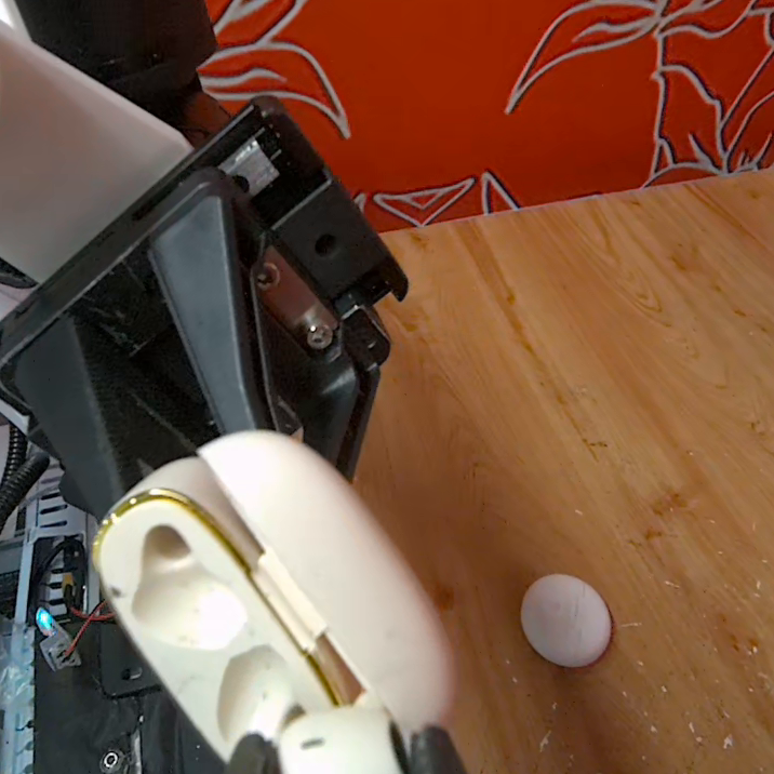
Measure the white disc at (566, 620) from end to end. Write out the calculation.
Physical size ~ 4.9 cm
Endpoints: (521, 620), (610, 620)
Size in pixels = 610 - 521 = 89 px
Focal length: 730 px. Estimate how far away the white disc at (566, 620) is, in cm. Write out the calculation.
Depth = focal length * physical size / size in pixels = 730 * 4.9 / 89 = 40.2 cm
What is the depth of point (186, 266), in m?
0.152
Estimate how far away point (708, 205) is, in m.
0.723
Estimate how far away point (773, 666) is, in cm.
41.2
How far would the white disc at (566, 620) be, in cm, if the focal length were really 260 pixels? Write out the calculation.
Depth = focal length * physical size / size in pixels = 260 * 4.9 / 89 = 14.3 cm
